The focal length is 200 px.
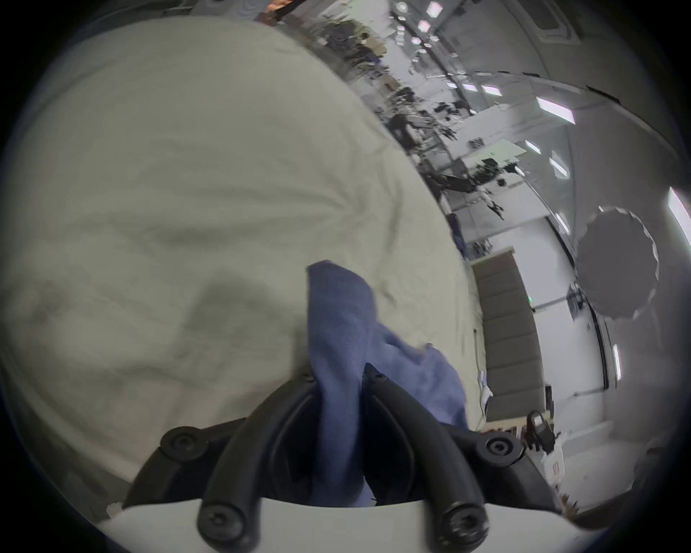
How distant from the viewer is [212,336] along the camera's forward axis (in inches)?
4.74

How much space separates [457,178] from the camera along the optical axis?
235.5 cm

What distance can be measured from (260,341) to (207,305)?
0.050 meters

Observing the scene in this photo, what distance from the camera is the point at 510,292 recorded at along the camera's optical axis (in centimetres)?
105.7

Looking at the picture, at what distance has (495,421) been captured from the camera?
2.371 ft

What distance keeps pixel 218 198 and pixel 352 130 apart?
0.452 meters

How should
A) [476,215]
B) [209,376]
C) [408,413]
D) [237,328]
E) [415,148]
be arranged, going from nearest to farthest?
[408,413] → [209,376] → [237,328] → [476,215] → [415,148]

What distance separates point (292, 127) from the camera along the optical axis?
0.864 ft

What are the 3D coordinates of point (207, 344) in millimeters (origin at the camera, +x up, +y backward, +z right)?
(-46, -116, -96)

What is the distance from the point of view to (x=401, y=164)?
717mm

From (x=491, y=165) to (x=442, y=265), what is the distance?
2559 millimetres

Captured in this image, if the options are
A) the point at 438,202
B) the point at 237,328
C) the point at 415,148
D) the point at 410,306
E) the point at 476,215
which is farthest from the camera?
the point at 415,148

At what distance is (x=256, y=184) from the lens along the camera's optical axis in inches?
7.39

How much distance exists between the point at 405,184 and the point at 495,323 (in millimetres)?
1043

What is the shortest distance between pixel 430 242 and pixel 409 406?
63.4cm

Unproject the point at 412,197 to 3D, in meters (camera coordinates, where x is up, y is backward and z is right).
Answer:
(0.269, -0.635, 0.226)

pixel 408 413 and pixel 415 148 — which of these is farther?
pixel 415 148

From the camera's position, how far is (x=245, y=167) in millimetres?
181

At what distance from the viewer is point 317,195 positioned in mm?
257

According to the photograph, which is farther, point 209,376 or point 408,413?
point 209,376

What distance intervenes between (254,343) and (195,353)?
4.7 centimetres

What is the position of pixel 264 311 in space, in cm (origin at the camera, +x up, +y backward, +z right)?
(-2.8, -16.0, -6.7)
